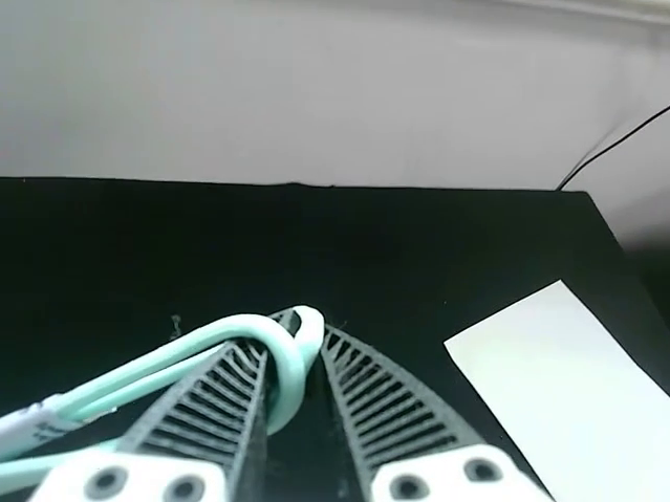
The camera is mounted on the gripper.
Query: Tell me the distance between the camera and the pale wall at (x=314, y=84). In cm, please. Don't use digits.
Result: Forty-five centimetres
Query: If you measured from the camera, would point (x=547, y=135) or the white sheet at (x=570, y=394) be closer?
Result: The white sheet at (x=570, y=394)
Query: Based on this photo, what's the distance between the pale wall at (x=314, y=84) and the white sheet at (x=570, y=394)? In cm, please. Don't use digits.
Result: Forty centimetres
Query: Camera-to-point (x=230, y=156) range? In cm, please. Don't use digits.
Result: Fifty centimetres
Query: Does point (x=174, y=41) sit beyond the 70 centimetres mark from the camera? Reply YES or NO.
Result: NO
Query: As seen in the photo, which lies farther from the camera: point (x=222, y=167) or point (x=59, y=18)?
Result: Point (x=222, y=167)
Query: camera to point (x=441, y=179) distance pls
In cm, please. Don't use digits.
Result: Sixty-two centimetres
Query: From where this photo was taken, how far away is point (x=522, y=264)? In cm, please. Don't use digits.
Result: Fifty-eight centimetres
